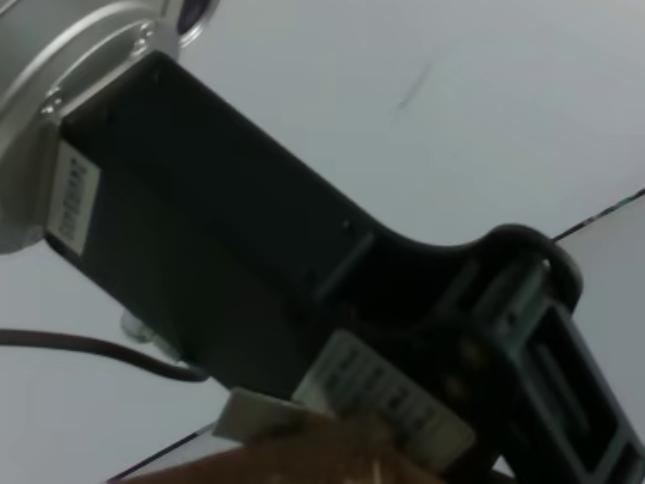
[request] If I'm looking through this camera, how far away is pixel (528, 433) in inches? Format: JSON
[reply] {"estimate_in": 4.9}
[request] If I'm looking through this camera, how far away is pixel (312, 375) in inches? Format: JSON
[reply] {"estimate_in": 5.6}
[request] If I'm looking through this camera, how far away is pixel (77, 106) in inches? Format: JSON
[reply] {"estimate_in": 5.6}
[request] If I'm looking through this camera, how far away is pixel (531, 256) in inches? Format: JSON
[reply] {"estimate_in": 5.0}
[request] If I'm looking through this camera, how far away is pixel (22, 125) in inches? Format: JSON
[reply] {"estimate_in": 5.5}
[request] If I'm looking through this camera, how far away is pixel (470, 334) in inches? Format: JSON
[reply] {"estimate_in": 4.7}
